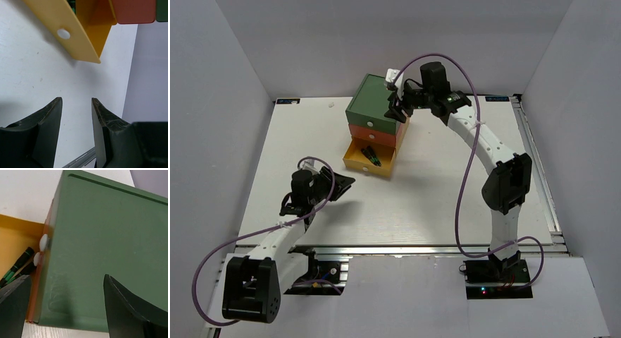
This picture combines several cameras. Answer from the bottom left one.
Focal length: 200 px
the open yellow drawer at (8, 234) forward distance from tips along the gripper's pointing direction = 0.22 metres
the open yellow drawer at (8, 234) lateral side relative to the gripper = Left
